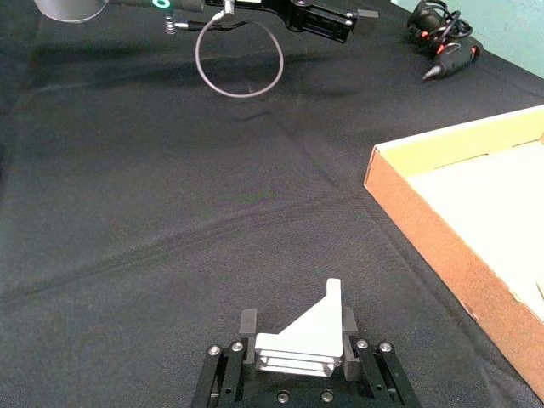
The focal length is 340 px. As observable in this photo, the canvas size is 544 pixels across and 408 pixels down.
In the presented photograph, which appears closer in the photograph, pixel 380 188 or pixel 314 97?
pixel 380 188

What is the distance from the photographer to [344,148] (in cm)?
30.7

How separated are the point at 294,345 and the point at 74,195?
21.2cm

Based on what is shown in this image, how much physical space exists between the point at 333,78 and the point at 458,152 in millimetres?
177

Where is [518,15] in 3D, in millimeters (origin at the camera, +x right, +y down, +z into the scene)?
(501, -383, 674)

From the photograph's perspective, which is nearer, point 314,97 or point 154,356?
point 154,356

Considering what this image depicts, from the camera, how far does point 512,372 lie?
0.176m

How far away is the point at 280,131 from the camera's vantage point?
1.055ft

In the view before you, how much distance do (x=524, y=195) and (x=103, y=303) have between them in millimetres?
321

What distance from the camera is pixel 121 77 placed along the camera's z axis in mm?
385

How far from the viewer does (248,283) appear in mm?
210

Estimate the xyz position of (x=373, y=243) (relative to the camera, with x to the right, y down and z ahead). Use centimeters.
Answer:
(7.1, 2.7, 23.2)

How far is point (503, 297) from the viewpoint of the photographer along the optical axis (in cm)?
17.2

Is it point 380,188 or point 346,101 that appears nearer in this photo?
point 380,188

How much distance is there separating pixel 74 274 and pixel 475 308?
24.4 cm

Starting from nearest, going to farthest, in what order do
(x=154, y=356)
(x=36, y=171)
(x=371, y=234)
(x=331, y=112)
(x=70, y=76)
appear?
(x=154, y=356), (x=371, y=234), (x=36, y=171), (x=331, y=112), (x=70, y=76)

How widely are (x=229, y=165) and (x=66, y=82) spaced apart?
23.9 centimetres

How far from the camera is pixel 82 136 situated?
1.011 feet

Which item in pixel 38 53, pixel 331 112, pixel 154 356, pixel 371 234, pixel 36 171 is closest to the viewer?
pixel 154 356

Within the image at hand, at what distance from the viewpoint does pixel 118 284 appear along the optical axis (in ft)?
0.679

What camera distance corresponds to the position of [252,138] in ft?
1.024

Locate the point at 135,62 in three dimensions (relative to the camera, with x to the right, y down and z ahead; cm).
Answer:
(-16.8, -17.7, 41.2)

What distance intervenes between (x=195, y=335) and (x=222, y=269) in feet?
0.147
